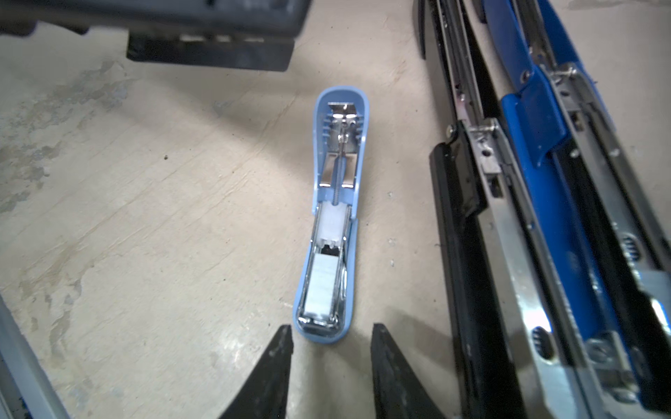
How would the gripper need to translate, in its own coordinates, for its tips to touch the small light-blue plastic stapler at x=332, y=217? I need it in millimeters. right 2 mm / up 30 mm / forward 42 mm
